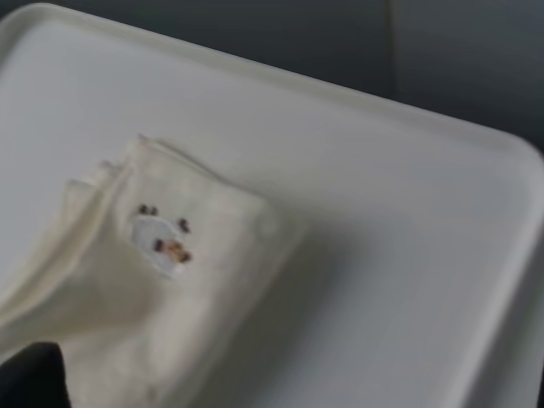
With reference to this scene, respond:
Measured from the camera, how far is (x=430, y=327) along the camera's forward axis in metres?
0.32

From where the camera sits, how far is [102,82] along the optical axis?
15.82 inches

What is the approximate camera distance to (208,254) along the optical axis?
328mm

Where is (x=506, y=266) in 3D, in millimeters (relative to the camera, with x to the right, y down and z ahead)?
(119, 32, 311)

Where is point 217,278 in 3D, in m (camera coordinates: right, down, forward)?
(-0.029, 0.039, 0.325)

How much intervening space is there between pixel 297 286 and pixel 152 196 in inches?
3.76

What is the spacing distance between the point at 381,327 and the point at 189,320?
0.333 feet

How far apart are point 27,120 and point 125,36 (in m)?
0.09

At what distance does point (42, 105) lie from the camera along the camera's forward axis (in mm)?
410

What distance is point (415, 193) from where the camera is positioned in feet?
1.08

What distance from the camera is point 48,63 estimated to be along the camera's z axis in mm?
417

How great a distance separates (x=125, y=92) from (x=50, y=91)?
5.6 cm

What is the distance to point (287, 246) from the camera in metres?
0.33

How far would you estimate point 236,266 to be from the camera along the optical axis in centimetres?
32.4

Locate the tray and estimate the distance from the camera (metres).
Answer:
[413,253], 0.324 metres
